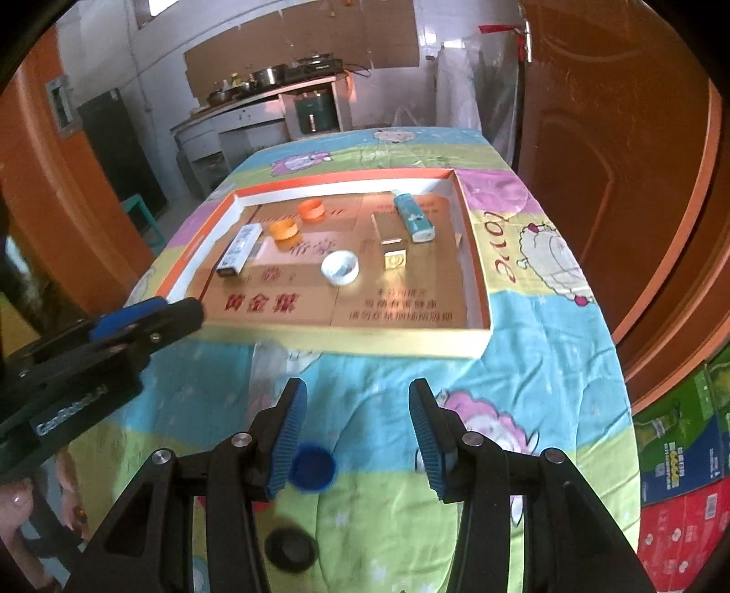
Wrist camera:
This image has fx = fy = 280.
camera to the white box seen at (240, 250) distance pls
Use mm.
270

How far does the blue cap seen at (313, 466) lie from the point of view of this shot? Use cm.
14

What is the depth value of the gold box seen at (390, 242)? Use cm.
23

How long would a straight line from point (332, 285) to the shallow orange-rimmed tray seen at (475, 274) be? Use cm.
12

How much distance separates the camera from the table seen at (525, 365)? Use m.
0.17

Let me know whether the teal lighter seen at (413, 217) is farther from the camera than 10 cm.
Yes.

